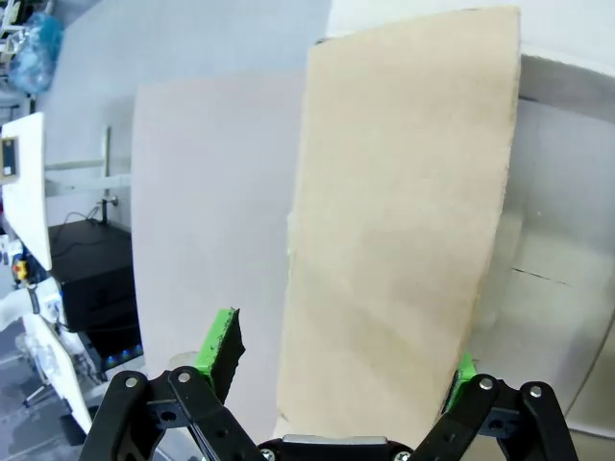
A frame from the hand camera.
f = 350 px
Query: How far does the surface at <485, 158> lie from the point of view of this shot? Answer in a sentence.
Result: The depth of the surface at <485, 158> is 10.8 centimeters.
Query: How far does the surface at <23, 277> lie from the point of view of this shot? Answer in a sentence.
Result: The depth of the surface at <23, 277> is 131.0 centimeters.
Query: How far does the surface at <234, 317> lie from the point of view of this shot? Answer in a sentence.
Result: The depth of the surface at <234, 317> is 13.4 centimeters.
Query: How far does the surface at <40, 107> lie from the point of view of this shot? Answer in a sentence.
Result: The depth of the surface at <40, 107> is 253.1 centimeters.
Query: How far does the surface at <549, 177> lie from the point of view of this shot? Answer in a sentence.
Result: The depth of the surface at <549, 177> is 19.7 centimeters.
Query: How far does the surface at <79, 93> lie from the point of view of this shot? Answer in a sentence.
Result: The depth of the surface at <79, 93> is 202.8 centimeters.
